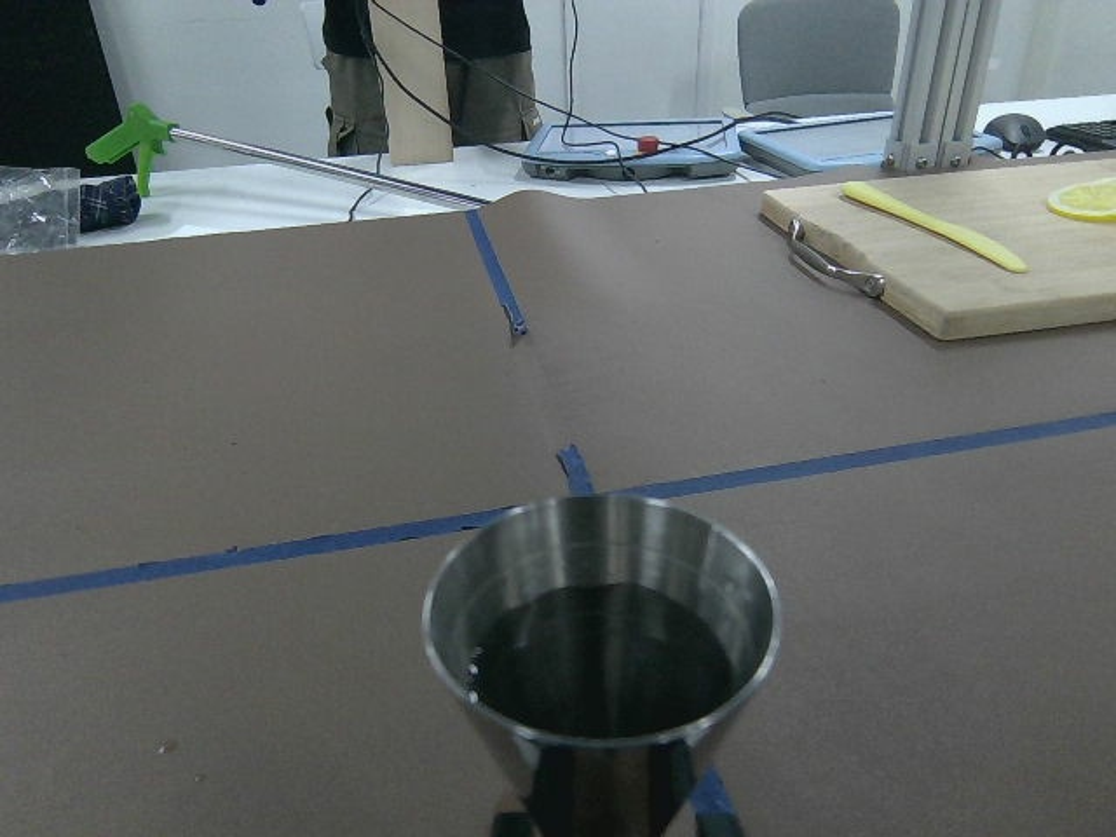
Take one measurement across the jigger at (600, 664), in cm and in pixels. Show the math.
True span ≈ 5.9 cm
Edge pixels: (431, 664), (775, 664)
Span in pixels = 775 - 431 = 344 px
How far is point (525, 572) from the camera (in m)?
0.17
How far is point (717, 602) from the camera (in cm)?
16.2
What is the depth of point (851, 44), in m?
2.15
